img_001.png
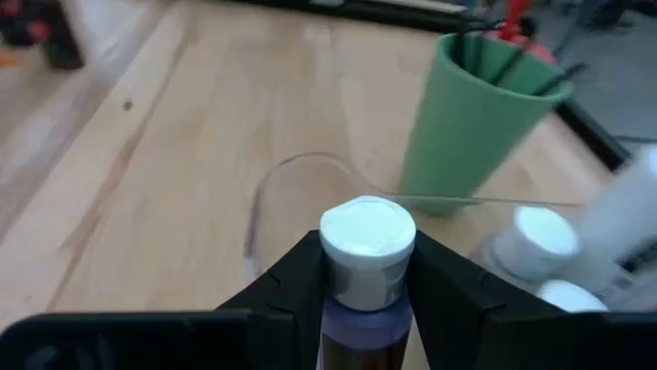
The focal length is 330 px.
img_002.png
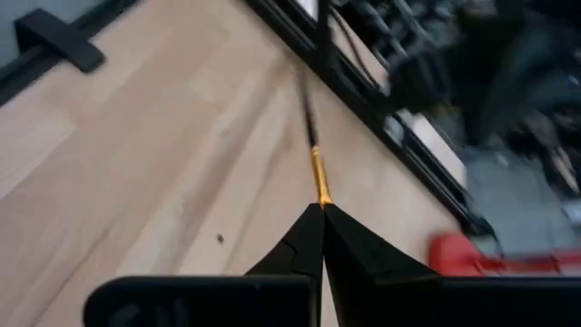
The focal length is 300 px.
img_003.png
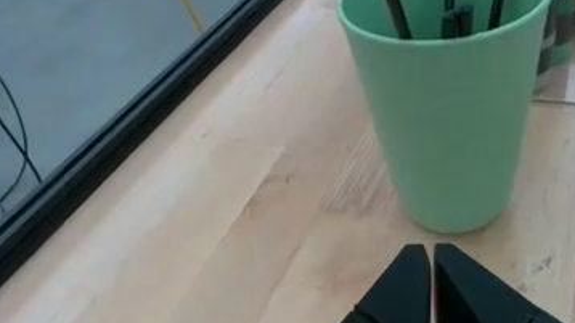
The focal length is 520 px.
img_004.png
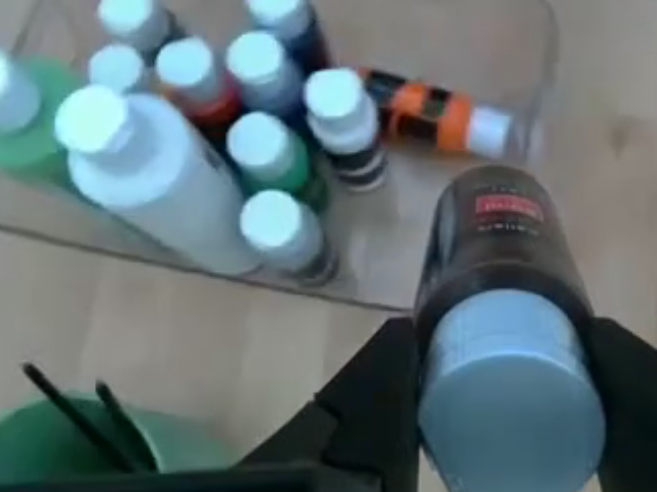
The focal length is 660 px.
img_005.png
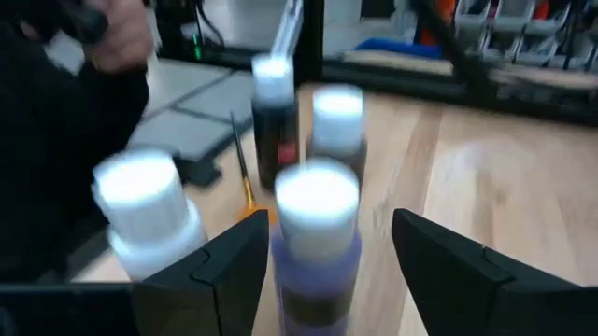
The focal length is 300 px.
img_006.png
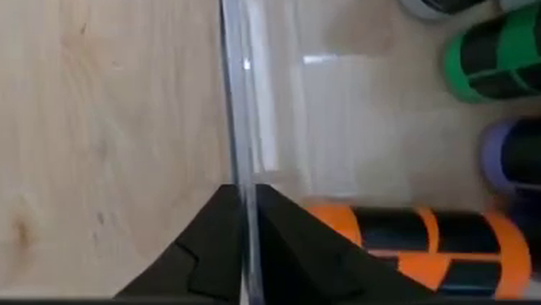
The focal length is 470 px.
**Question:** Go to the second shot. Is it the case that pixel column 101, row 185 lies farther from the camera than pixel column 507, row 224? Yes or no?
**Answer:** no

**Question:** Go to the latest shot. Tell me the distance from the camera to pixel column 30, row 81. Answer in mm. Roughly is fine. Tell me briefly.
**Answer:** Close to 177mm.

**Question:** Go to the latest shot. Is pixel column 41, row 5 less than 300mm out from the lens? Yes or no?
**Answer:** yes

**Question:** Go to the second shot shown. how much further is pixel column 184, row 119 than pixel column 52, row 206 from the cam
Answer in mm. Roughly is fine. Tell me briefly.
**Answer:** By about 82mm.

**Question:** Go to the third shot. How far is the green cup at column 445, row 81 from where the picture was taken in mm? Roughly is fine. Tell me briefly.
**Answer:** It's about 192mm away.

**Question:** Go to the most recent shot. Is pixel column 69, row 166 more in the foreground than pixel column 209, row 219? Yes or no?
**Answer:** no

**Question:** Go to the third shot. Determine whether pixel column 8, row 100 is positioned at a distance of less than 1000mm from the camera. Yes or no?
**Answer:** no

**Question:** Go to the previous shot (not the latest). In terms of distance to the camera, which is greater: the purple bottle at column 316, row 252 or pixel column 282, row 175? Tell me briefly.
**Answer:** It's pixel column 282, row 175.

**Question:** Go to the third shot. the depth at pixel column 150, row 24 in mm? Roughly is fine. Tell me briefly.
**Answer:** Depth: 2691mm.

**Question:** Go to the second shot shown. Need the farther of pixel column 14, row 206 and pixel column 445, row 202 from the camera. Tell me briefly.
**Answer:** It's pixel column 445, row 202.

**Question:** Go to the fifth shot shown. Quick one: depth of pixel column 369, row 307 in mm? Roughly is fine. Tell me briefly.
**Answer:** It's roughly 165mm from the lens.

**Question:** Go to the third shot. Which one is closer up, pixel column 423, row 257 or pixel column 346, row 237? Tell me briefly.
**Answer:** The closer one is pixel column 423, row 257.

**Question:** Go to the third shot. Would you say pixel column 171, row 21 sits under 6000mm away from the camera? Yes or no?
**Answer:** yes

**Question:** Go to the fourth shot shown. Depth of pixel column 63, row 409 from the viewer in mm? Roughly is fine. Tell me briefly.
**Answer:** 273mm.

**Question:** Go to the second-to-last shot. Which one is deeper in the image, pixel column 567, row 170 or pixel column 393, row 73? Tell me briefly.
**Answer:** Probably pixel column 393, row 73.

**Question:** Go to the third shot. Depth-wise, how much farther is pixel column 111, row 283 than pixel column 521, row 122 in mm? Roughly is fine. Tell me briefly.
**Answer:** Looks like 85mm.

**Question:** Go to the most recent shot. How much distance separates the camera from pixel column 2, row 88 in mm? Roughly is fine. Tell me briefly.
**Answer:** Pixel column 2, row 88 sits about 174mm away.

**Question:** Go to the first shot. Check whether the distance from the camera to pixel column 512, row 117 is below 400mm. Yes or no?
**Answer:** yes

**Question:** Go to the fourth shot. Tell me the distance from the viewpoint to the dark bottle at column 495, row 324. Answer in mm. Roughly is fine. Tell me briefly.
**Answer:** Looks like 90mm.

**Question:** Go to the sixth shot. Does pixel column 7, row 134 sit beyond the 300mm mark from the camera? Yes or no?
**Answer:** no

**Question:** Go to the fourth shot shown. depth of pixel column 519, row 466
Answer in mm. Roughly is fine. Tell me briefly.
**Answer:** 87mm from the camera.

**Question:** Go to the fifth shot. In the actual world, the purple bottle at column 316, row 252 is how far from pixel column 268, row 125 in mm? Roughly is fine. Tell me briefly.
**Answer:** Estimated: 123mm.

